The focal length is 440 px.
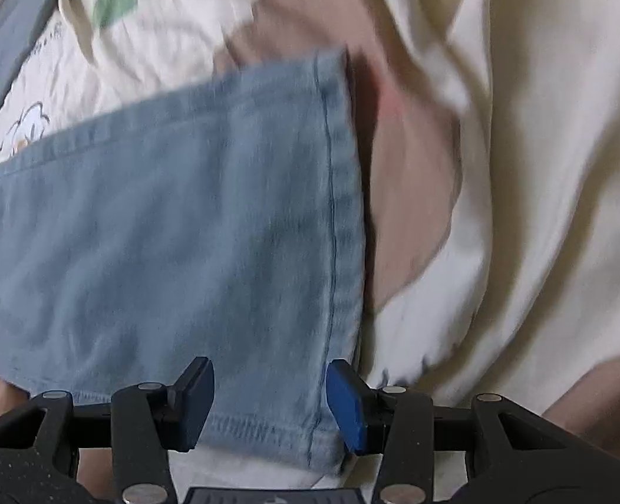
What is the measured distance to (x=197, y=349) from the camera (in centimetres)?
24.9

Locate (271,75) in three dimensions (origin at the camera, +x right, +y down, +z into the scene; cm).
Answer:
(-2.0, -9.7, 22.8)

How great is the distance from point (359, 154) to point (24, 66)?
484 millimetres

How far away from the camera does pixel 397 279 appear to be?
190mm

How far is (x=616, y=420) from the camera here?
123mm

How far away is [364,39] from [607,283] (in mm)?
151

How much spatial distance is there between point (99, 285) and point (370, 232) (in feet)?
0.700

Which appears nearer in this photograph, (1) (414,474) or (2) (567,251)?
(1) (414,474)

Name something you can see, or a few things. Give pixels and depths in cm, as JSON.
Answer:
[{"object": "stitched hem", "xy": [342, 219], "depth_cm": 20.8}, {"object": "sheet", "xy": [548, 160], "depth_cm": 15.7}]

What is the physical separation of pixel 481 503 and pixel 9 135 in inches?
22.34

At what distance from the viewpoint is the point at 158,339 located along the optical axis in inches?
10.48

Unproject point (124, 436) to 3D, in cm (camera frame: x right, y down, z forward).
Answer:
(-3.4, 3.4, 7.0)

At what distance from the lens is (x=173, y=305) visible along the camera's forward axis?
0.857 feet

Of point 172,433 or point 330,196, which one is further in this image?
point 330,196

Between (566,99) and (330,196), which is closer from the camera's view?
(566,99)

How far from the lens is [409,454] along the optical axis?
6.9cm

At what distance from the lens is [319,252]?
0.214 m

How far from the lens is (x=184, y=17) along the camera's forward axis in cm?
26.8
